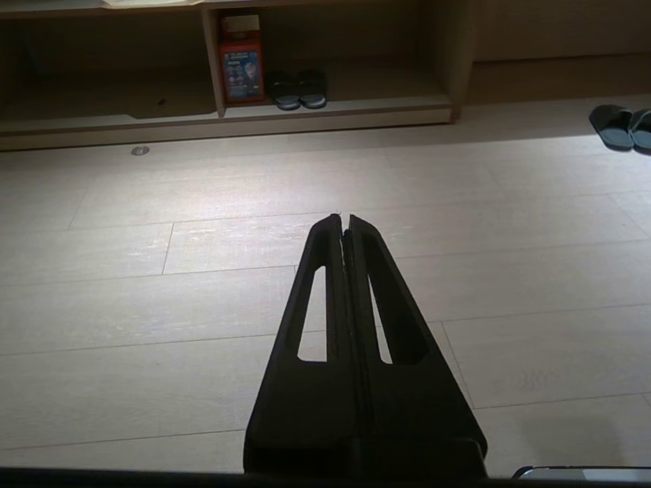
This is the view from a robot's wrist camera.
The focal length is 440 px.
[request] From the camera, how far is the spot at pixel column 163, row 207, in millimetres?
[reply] 1212 millimetres
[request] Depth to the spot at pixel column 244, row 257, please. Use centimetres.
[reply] 106.8 centimetres
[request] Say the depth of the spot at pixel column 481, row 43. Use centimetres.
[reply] 190.7 centimetres
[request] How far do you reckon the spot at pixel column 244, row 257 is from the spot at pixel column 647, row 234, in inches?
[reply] 40.0 inches
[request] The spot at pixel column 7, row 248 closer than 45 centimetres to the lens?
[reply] No
